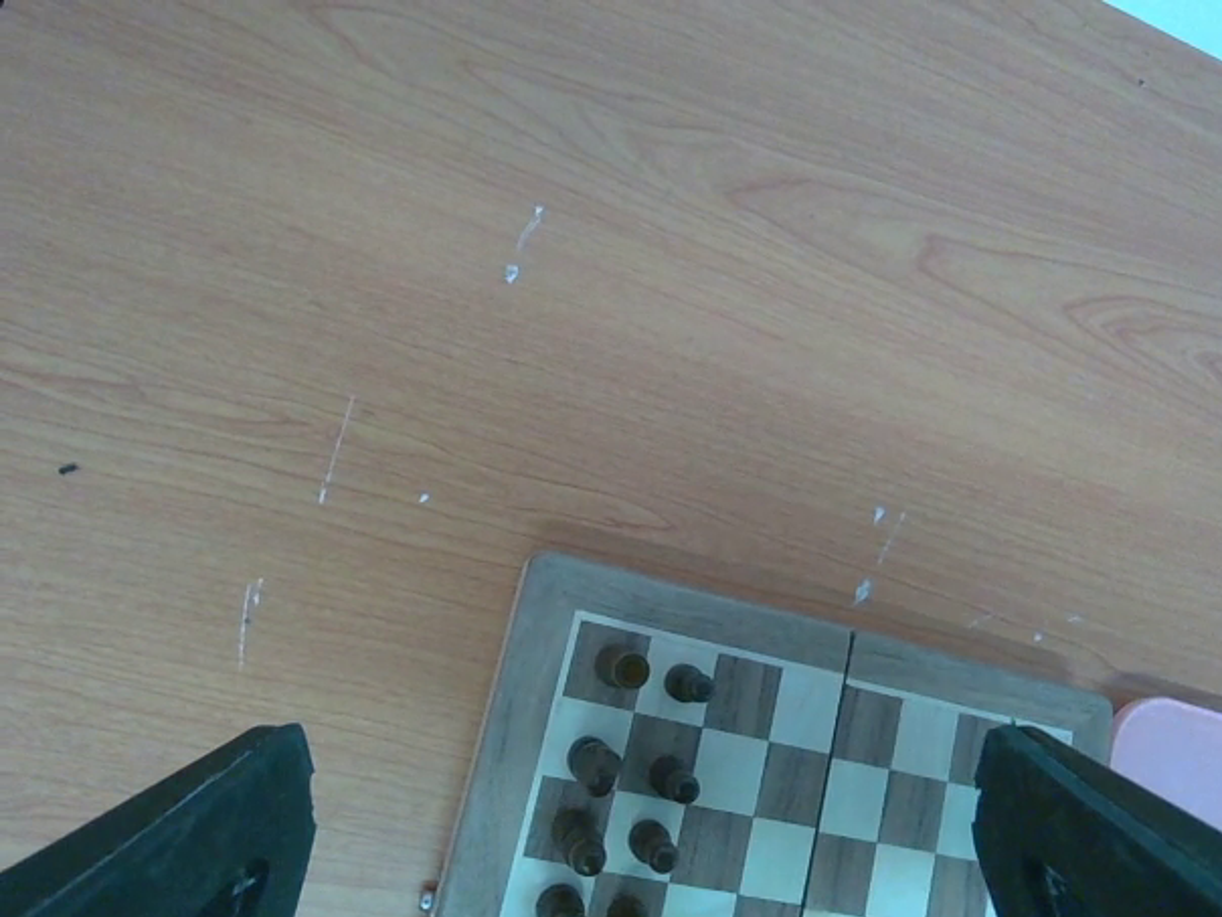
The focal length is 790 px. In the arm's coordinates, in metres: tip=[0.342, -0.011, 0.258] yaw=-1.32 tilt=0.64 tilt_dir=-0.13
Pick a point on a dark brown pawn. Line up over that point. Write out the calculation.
Dark brown pawn: at (577, 839)
Spot straight below the gripper: (492, 663)
Gap right in the picture ≈ 0.031 m
Gap up in the picture ≈ -0.063 m
Picture right, in the arm's axes = (cos(yaw), sin(yaw)) = (cos(-1.32), sin(-1.32)) = (0.248, -0.969)
Picture up, in the arm's axes = (-sin(yaw), cos(yaw)) = (0.969, 0.248)
Move = gap right × picture right + gap up × picture up = 0.031 × (0.248, -0.969) + (-0.063) × (0.969, 0.248) = (-0.053, -0.046) m
New position = tip + move = (0.342, -0.011) + (-0.053, -0.046) = (0.289, -0.057) m
Length of the move = √((-0.053)² + (-0.046)²) = 0.070 m
Lined up before the move (within 0.02 m)? 0.070 ≥ 0.02, so no
